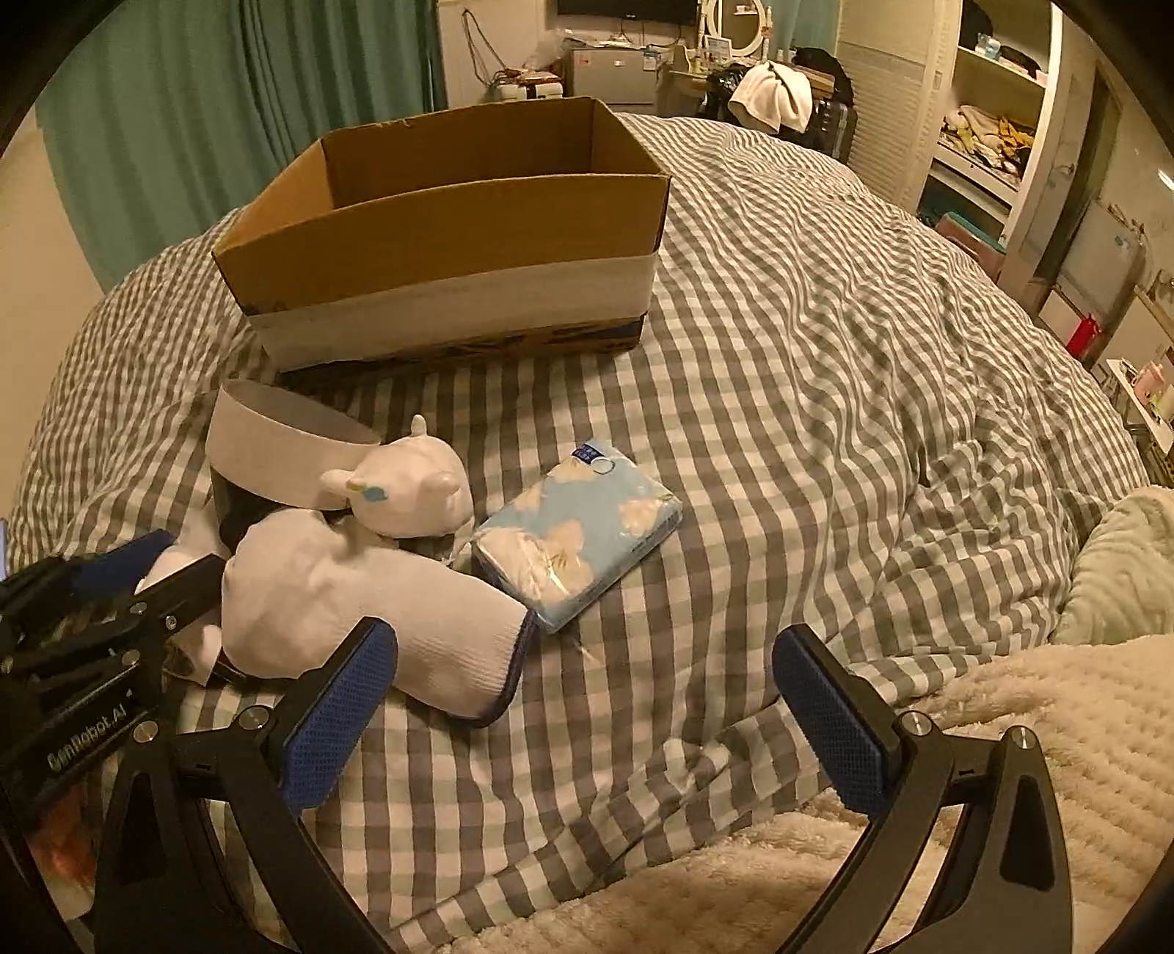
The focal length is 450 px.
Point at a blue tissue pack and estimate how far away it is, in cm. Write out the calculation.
Pixel: (579, 529)
Opposite edges: (532, 484), (617, 581)
Apparent size = sqrt((617 - 532)**2 + (581 - 484)**2) = 129 px
Actual size ~ 5.2 cm
Depth = focal length * actual size / apparent size = 450 * 5.2 / 129 = 18.1 cm
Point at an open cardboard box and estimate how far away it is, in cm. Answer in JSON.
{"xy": [456, 243], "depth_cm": 16.9}
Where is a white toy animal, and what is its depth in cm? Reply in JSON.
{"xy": [412, 483], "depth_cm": 16.2}
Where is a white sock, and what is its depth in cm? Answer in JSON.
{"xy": [366, 595], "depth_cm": 14.1}
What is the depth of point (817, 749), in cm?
7.7
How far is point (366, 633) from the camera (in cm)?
9.3
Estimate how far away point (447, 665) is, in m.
0.140
